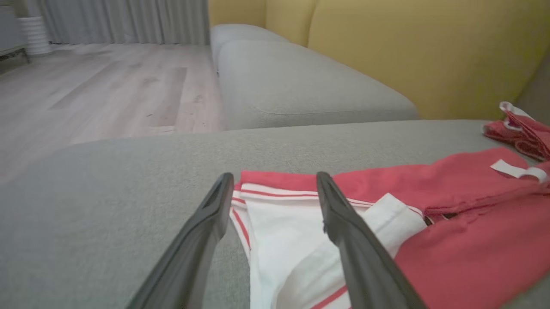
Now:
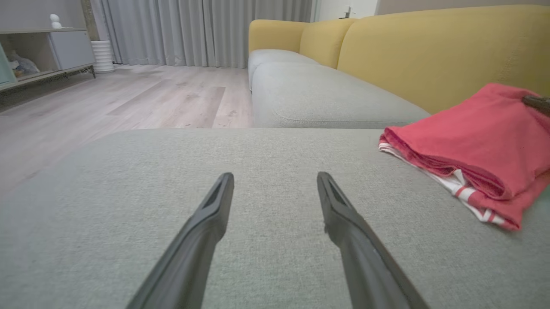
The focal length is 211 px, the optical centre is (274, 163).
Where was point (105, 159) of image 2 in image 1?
[51, 199]
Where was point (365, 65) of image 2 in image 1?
[338, 44]
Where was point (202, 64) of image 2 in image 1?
[157, 40]
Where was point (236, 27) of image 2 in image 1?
out of view
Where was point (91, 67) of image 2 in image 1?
[22, 49]
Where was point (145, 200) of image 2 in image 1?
[117, 267]
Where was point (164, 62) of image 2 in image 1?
[112, 40]
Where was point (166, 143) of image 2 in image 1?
[130, 167]
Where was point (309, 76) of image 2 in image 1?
[282, 58]
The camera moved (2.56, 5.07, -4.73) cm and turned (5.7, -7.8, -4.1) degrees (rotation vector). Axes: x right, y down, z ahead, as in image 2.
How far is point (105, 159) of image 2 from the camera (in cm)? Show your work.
In image 1: (51, 199)
Lens distortion: too large to triangulate
Depth ≈ 28.0 cm
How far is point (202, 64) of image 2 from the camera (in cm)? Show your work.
In image 1: (157, 40)
Lens distortion: small
Corrected for the turn = (157, 40) rotated by (-5.7, 7.8, 4.1) degrees = (204, 67)
Shift in y = 67 - 64 = 3 px, too small to triangulate
Depth ≈ 324.6 cm
